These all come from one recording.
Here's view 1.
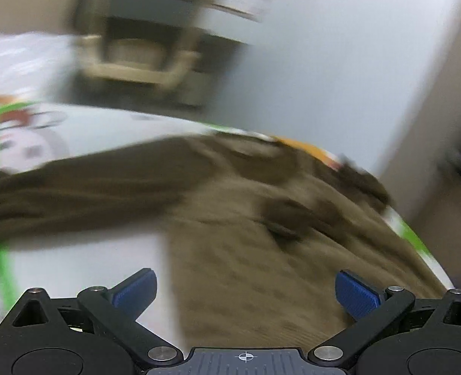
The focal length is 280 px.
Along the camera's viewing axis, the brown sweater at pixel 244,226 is 0.318 m out.
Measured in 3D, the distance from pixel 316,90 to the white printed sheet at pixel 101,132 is 0.942 m.
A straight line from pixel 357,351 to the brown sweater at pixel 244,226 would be 0.261 m long.
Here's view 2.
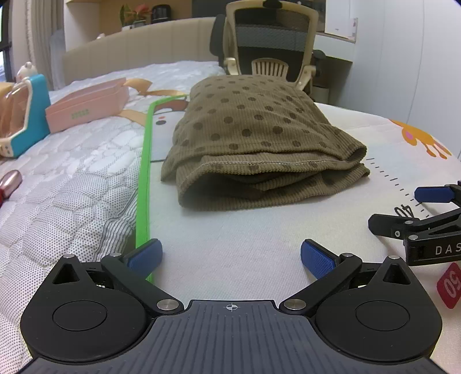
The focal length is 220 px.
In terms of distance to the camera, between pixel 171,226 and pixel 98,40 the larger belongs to pixel 98,40.
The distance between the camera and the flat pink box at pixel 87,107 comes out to 0.383 m.
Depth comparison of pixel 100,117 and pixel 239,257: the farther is pixel 100,117.
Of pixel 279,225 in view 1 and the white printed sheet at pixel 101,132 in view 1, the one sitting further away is the white printed sheet at pixel 101,132 in view 1.
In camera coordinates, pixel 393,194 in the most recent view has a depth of 0.214 m.
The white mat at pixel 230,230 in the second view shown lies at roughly 0.176 m from the camera.
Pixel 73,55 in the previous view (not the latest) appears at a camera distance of 0.862 m.
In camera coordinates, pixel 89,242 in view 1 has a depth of 0.246 m.
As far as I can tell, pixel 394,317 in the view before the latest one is 0.070 m from the camera.
